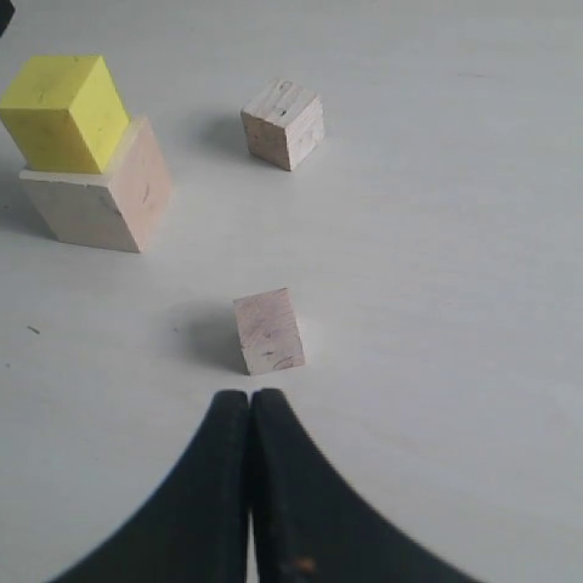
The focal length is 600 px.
So that the arms' paths don't cross, which object should the right-hand arm in the image handle, the small cube @ (283,118) or the yellow cube @ (62,112)? the small cube
Which side of the small cube @ (283,118) would I tap, left or right as seen in the image, to move it closer to the yellow cube @ (62,112)? right
Treating the image as a 2D array with row 0 at the bottom, is the large pale wooden cube @ (111,209) in a higher-numbered row than the yellow cube @ (62,112)? no
